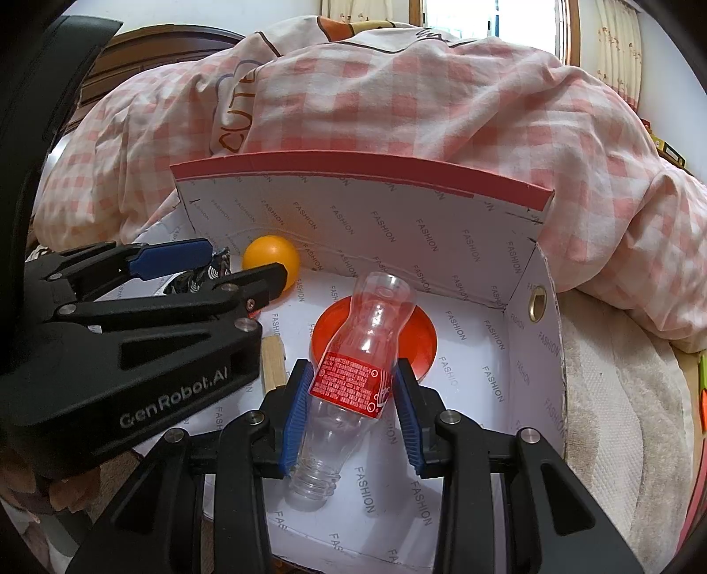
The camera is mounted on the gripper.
What's the camera's distance to point x=455, y=100, in centimetres? Reply in plain English.
Around 13.0 centimeters.

Which is further into the scene, point x=430, y=92 or point x=173, y=151? Reply in plain English.
That would be point x=173, y=151.

How far do you reckon point x=455, y=100 is from point x=173, y=151, in centimetres? Reply in plain English.
Around 24.6 centimeters, point to point.

